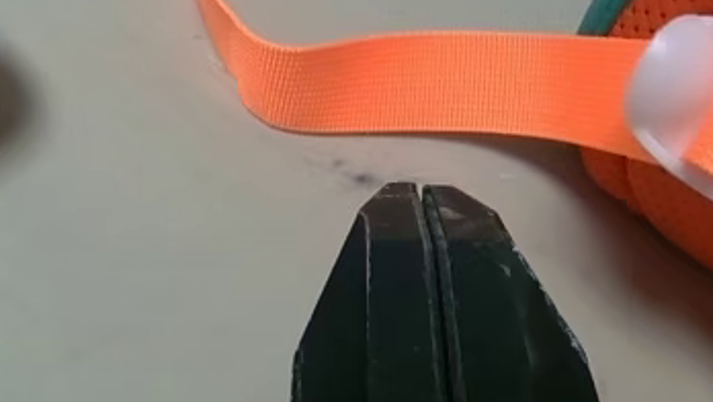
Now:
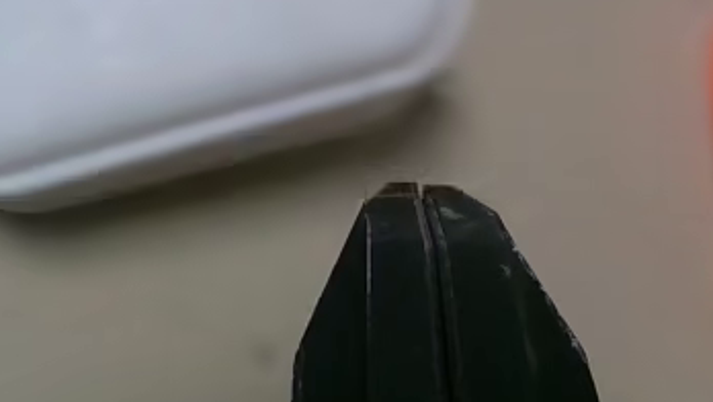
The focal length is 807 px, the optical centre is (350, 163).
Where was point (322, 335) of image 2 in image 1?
on the gripper
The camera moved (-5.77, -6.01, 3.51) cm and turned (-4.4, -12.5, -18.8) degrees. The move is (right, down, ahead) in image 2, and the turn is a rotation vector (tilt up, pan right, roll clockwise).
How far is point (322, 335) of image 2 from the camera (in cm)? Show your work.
Match in image 1: it moves with the camera, so can't triangulate
Depth ≈ 8.9 cm
